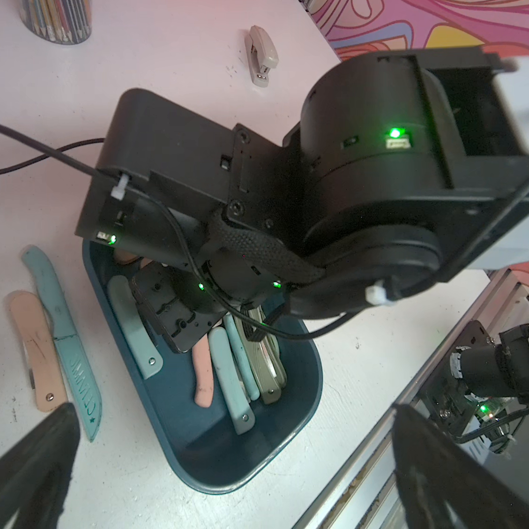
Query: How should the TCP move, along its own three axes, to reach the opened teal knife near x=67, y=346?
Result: The hand-frame displacement from the fingertips to the opened teal knife near x=67, y=346 is 14.0 cm to the left, 10.9 cm down and 14.1 cm forward.
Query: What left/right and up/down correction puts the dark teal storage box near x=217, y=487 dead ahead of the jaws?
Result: You'd go 0.9 cm to the left and 15.3 cm down.
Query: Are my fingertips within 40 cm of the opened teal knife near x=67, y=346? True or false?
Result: True
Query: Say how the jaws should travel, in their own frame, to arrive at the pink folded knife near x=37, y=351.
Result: The fingertips will meet the pink folded knife near x=37, y=351 after a gripper-frame move of 16.1 cm to the left, 10.6 cm down and 13.4 cm forward.
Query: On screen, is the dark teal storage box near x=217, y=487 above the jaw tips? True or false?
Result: False.
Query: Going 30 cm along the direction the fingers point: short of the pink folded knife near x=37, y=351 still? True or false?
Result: False
